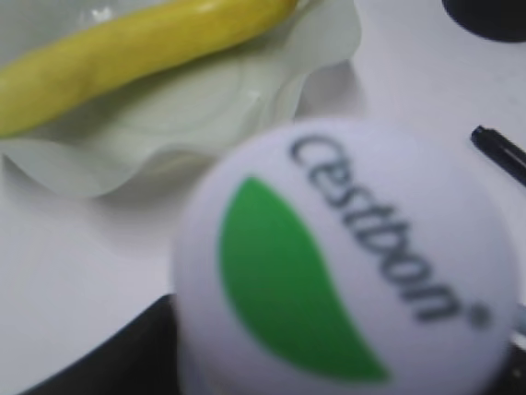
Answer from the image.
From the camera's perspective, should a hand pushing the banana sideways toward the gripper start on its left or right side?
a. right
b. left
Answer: b
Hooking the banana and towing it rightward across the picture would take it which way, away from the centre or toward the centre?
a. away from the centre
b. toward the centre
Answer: b
